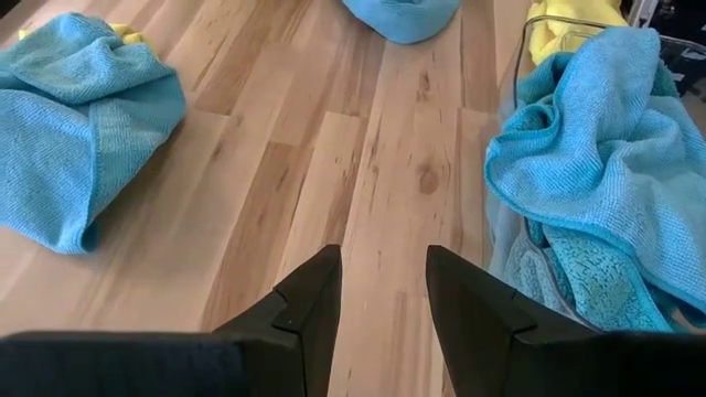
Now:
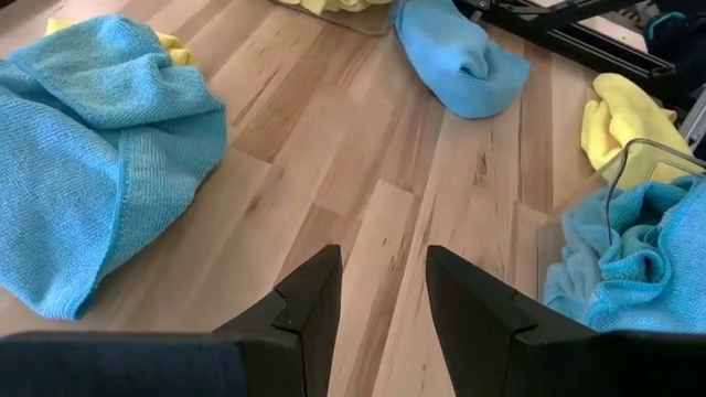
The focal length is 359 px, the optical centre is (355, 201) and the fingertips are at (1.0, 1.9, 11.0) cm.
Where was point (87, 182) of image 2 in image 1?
[70, 145]
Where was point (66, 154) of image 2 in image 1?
[49, 127]
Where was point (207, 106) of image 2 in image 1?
[158, 72]
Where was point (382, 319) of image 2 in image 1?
[339, 219]
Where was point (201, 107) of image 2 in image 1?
[153, 73]
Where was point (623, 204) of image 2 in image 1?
[533, 78]
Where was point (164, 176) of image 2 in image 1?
[130, 131]
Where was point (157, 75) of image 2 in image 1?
[109, 52]
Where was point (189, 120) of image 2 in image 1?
[146, 87]
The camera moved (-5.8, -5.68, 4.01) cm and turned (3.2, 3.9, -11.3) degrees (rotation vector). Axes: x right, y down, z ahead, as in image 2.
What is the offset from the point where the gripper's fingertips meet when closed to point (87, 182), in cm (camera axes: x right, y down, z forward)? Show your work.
Same point in image 1: (70, 145)
Lens distortion: small
Without the rotation = (70, 145) rotated by (-3.2, -3.9, 11.3) degrees = (47, 103)
Parallax in y = 103 − 182 = -79 px
Pixels from centre = 103 − 201 = -98 px
Depth = (focal length × move down − pixels from centre × move ahead) / parallax = (359 × (-5.68) − (-98) × 4.01) / (-79) = (-2039.12 − (-392.98)) / (-79) = -1646.14 / (-79) = 20.8 cm
Right of the camera ≈ -15.7 cm
Down from the camera ≈ -1.2 cm
Offset = (right, down, depth) − fingertips = (-15.7, -1.2, 20.8) − (1.0, 1.9, 11.0) = (-16.7, -3.1, 9.8) cm
Between the fingers? no
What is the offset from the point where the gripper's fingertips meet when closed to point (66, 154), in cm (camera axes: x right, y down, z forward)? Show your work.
Same point in image 1: (49, 127)
Lens distortion: small
Without the rotation = (49, 127) rotated by (-3.2, -3.9, 11.3) degrees = (29, 80)
Parallax in y = 80 − 154 = -74 px
Pixels from centre = 80 − 201 = -121 px
Depth = (focal length × move down − pixels from centre × move ahead) / parallax = (359 × (-5.68) − (-121) × 4.01) / (-74) = (-2039.12 − (-485.21)) / (-74) = -1553.91 / (-74) = 21.0 cm
Right of the camera ≈ -17.1 cm
Down from the camera ≈ -2.8 cm
Offset = (right, down, depth) − fingertips = (-17.1, -2.8, 21.0) − (1.0, 1.9, 11.0) = (-18.1, -4.7, 10.0) cm
Between the fingers? no
